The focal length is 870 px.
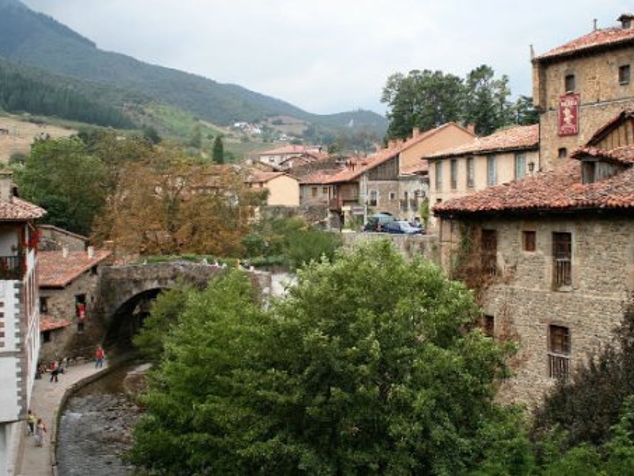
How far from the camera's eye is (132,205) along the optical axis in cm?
5881

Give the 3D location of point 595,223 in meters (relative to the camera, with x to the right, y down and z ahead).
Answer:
(6.44, -0.34, 20.00)

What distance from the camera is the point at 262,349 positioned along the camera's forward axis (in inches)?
729

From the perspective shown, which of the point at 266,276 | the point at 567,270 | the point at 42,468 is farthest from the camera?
the point at 266,276

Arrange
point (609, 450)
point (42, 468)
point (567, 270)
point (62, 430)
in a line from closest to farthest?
point (609, 450), point (567, 270), point (42, 468), point (62, 430)

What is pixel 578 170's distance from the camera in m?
22.3

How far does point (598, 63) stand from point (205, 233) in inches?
1273

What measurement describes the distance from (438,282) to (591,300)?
4.24m

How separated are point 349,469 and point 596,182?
9048mm

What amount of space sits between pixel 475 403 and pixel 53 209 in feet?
186

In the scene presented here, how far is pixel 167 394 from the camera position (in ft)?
82.4

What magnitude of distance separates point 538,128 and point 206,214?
25.3 meters

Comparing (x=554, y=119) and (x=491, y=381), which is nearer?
(x=491, y=381)

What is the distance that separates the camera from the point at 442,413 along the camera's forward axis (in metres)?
16.9

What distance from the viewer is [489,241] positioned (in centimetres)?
2319

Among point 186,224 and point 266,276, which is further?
point 186,224

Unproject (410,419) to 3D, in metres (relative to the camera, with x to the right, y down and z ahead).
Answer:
(1.82, 3.52, 16.88)

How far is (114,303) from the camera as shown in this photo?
5513 centimetres

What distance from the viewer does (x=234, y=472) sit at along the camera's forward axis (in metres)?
18.8

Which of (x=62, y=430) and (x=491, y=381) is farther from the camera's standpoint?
(x=62, y=430)

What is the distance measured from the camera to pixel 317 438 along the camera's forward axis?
695 inches

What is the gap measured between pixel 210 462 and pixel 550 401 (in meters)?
8.08

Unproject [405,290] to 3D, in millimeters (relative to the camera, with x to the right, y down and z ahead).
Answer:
(1852, 1102, 18221)
